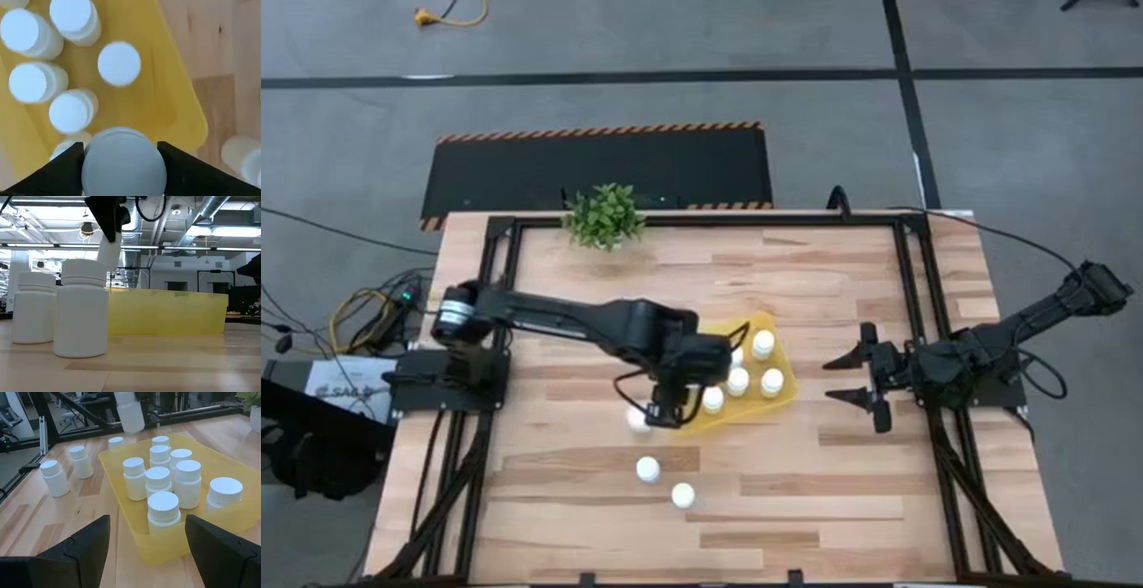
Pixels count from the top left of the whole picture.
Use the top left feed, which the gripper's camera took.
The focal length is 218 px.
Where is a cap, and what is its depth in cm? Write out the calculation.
Location: (123, 167)
Edge pixels: (82, 166), (166, 180)
Size in pixels = √((166 - 82)² + (180 - 166)²) = 85 px
True size ≈ 3.5 cm
Depth = focal length · true size / size in pixels = 218 · 3.5 / 85 = 9.0 cm
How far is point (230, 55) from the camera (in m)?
0.242
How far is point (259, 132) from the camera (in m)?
0.253
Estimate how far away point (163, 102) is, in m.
0.256
